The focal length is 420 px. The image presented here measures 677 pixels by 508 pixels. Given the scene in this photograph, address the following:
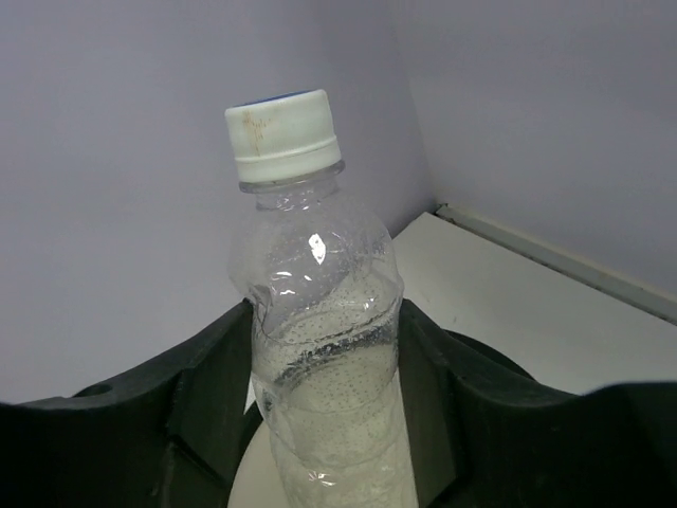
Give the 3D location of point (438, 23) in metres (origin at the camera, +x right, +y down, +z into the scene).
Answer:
(0.115, -0.273, 0.486)

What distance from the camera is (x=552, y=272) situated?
53.9cm

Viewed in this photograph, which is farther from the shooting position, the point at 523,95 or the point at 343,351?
the point at 523,95

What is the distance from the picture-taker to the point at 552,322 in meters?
0.49

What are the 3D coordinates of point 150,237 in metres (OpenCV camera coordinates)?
(-0.214, -0.022, 0.470)

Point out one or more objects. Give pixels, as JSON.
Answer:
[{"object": "clear bottle", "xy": [317, 307]}]

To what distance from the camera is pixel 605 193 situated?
0.46 metres

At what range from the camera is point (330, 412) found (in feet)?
0.49

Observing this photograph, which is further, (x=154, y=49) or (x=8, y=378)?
(x=8, y=378)

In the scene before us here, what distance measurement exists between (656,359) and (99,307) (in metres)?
0.60

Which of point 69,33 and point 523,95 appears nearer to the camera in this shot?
point 69,33

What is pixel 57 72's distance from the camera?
0.36 metres

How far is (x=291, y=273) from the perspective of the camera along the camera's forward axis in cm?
14.1

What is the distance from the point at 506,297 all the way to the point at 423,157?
0.27 meters

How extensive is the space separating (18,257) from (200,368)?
42.1 centimetres

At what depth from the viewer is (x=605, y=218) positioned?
47.7 centimetres

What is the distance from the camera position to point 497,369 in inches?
3.39

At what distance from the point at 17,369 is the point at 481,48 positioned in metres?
0.62
